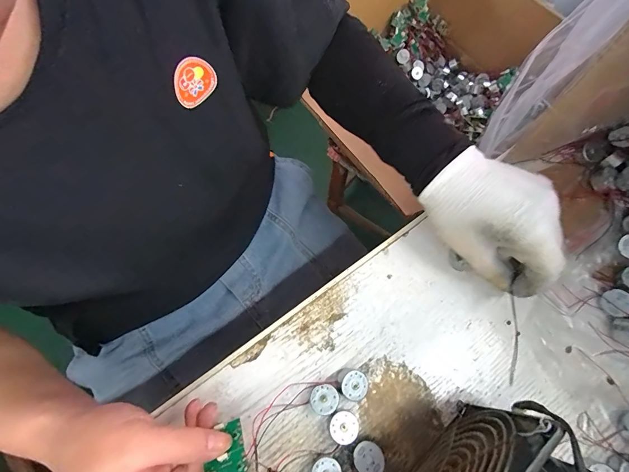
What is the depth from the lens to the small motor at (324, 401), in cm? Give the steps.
Edges: (324, 383), (324, 415)
Physical size across the view ≈ 2.7 cm
Apparent size = 415 - 383 = 32 px
Focal length ≈ 330 px
Distance = focal length · physical size / apparent size = 330 · 2.7 / 32 = 27.8 cm
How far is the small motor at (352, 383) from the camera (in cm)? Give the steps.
Edges: (354, 369), (354, 401)
Physical size across the view ≈ 2.7 cm
Apparent size = 401 - 369 = 32 px
Distance = focal length · physical size / apparent size = 330 · 2.7 / 32 = 27.8 cm
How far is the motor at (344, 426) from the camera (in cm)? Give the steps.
Edges: (343, 410), (343, 445)
Physical size across the view ≈ 2.8 cm
Apparent size = 445 - 410 = 35 px
Distance = focal length · physical size / apparent size = 330 · 2.8 / 35 = 26.4 cm
